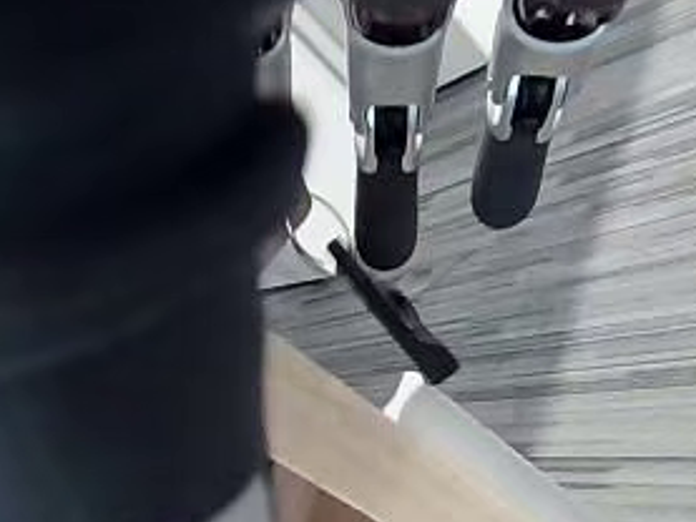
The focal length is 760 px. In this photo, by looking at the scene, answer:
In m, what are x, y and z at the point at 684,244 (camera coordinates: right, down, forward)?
(0.448, -0.016, 1.068)

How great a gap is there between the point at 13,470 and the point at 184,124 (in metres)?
0.03

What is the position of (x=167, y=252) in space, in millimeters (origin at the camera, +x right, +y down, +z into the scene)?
(-13, -1, 54)

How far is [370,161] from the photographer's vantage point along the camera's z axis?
0.623 ft

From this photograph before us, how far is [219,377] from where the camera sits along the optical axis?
60mm

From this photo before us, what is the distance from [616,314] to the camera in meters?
1.08

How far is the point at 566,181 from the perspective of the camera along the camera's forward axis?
1.32 meters

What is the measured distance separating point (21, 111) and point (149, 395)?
0.81 inches

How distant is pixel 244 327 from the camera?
0.208 feet

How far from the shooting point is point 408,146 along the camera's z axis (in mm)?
186

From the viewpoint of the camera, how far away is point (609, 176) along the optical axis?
1.26 m

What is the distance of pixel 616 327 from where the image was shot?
1.07 m

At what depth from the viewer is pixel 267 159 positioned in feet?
0.20

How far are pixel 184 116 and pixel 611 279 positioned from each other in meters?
1.14

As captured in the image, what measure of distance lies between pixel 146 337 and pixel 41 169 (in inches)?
0.52

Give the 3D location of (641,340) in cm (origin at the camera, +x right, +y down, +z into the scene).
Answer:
(38.5, 10.7, 102.1)
